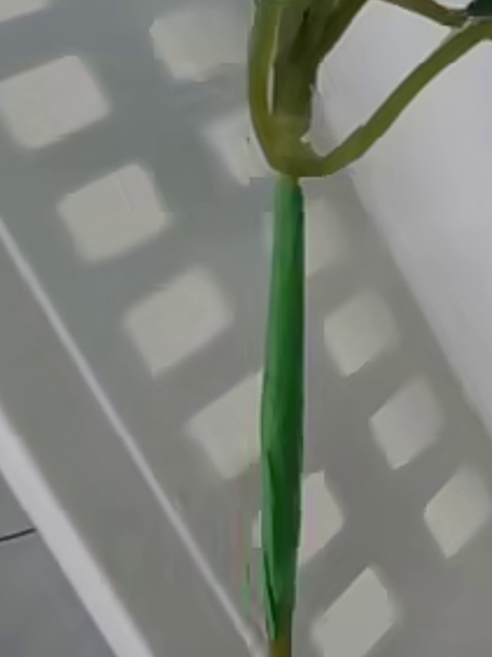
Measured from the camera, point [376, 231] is 8.5 in away.
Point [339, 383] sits 8.1 in from the camera.
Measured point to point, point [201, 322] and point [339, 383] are 1.4 in apart.
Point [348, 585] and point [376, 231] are 3.2 in apart.
